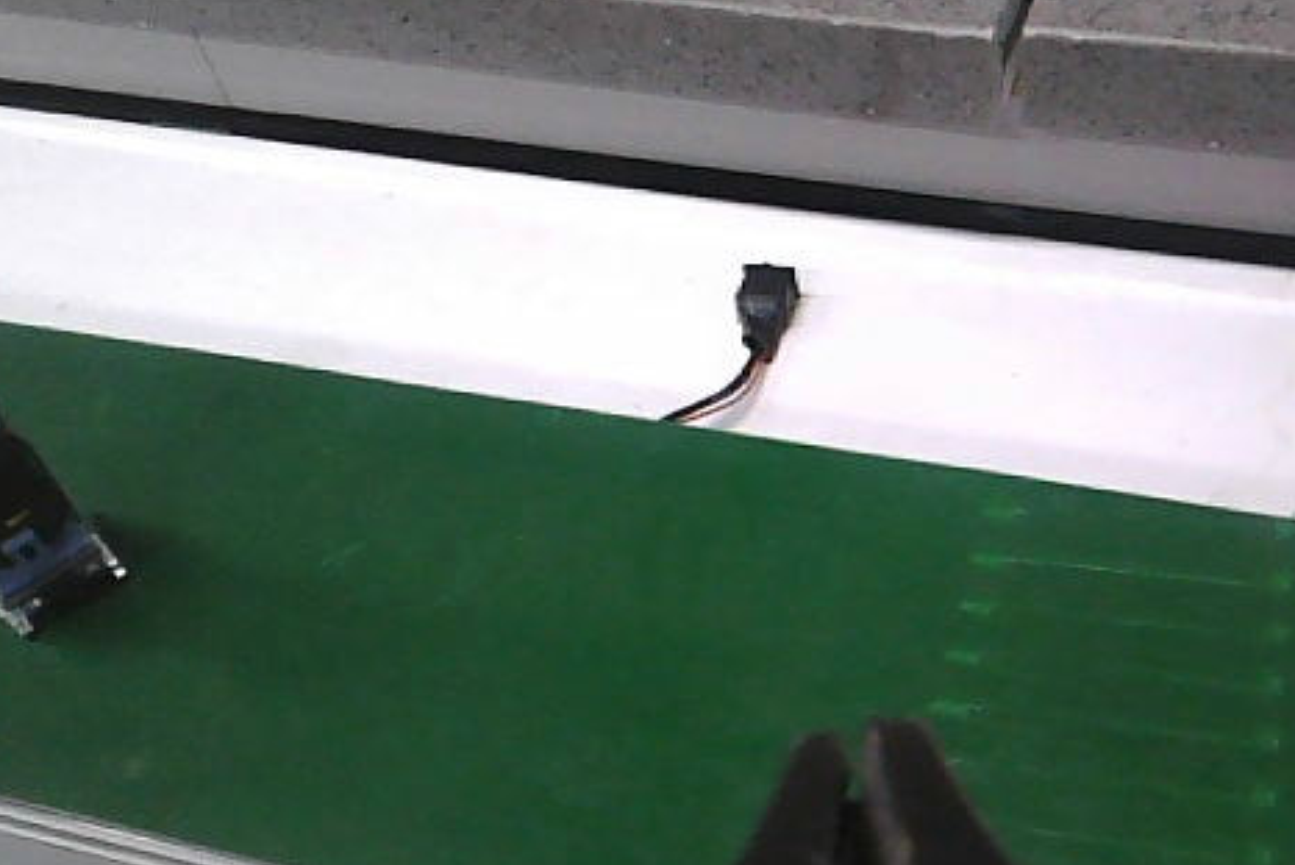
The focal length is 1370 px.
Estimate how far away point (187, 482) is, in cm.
39.8
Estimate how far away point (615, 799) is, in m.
0.320
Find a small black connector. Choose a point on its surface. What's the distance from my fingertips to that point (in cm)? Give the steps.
Where the fingertips would meet: pixel (882, 839), depth ≈ 11.7 cm
Small black connector: pixel (765, 293), depth ≈ 50.3 cm
Ahead = object depth − fingertip depth = 50.3 − 11.7 = 38.6 cm
Right of the fingertips ≈ -3.3 cm
Down from the fingertips ≈ -9.4 cm
Total distance = √(ahead² + right² + down²) = √(38.6² + (-3.3)² + (-9.4)²) = 39.9 cm
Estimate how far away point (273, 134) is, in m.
0.624
